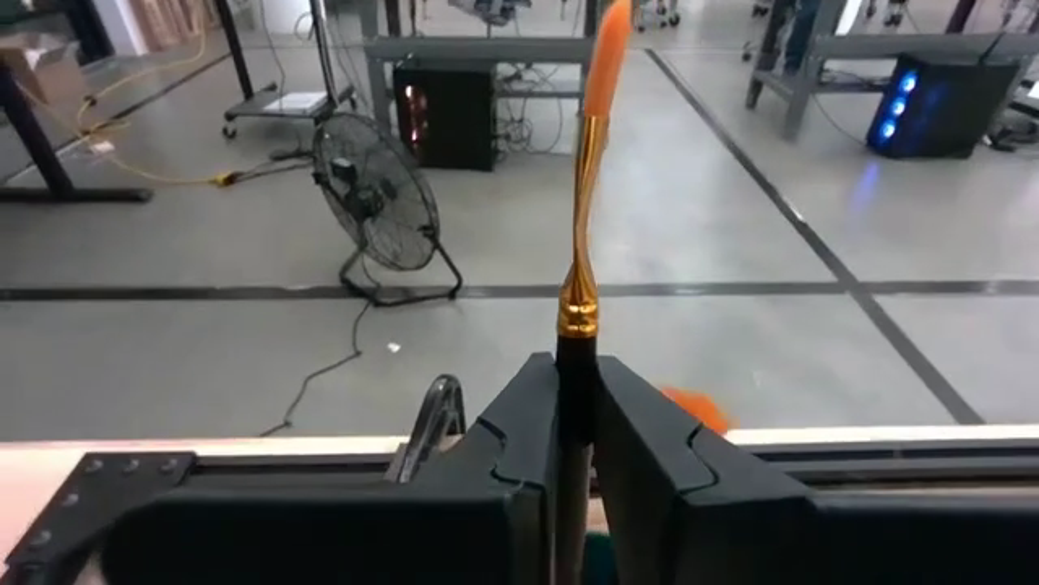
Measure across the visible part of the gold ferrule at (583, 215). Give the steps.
True size ≈ 3.9 cm
Edges: (577, 337), (588, 117)
Size in pixels = √((588 − 577)² + (337 − 117)²) = 220 px
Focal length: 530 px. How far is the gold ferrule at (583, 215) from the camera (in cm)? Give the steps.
Depth = focal length × true size ÷ size in pixels = 530 × 3.9 ÷ 220 = 9.4 cm
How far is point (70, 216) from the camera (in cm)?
228.5
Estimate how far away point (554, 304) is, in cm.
184.3
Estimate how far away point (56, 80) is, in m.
3.359
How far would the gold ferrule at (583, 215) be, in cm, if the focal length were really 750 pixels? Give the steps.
Depth = focal length × true size ÷ size in pixels = 750 × 3.9 ÷ 220 = 13.3 cm
